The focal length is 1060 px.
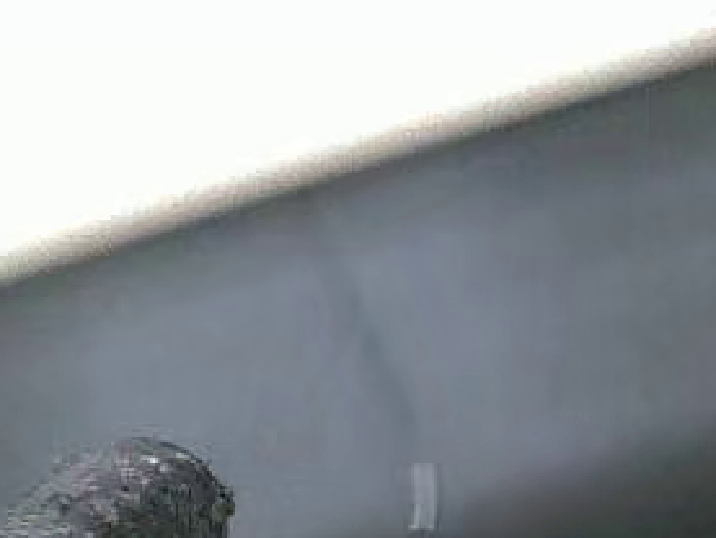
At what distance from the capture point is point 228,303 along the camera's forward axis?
12.94 inches

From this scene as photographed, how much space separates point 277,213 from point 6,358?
0.317ft

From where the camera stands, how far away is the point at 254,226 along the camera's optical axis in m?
0.356

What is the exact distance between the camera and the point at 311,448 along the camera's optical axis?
10.91 inches

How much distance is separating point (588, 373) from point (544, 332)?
21 millimetres

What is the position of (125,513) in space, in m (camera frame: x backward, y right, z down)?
(-0.084, -0.018, 0.019)

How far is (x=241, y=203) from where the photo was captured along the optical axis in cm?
36.8

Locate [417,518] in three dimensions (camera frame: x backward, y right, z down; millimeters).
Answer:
(-257, 15, 62)

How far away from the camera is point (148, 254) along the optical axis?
1.165ft

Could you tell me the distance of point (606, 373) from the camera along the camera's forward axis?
0.277 metres

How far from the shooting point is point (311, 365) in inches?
11.89

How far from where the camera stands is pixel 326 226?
350mm

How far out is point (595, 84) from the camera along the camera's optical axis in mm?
379

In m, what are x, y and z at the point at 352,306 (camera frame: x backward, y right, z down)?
(-0.319, -0.001, 0.011)

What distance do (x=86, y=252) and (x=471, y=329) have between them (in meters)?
0.137
